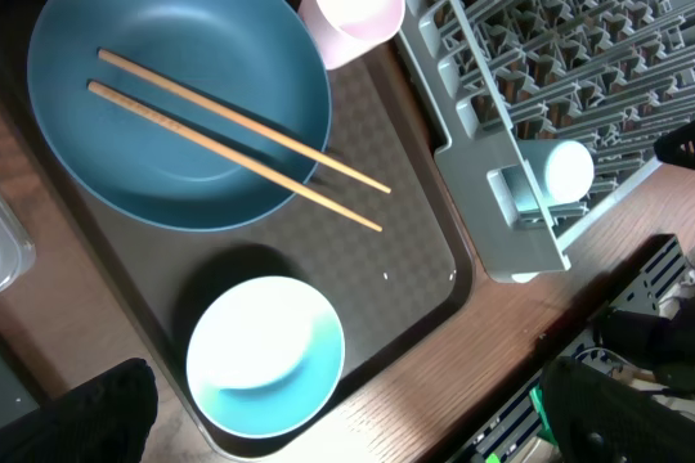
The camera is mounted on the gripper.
1. Which side would I find the dark-blue plate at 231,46 on relative to my fingers, left or right?
I'm going with left.
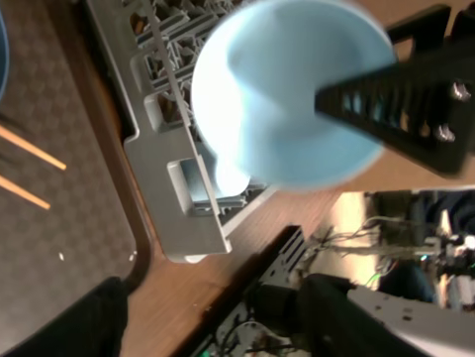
2. Which side would I find the small light-blue cup at 289,46 on relative to my fingers, left or right?
I'm going with right.
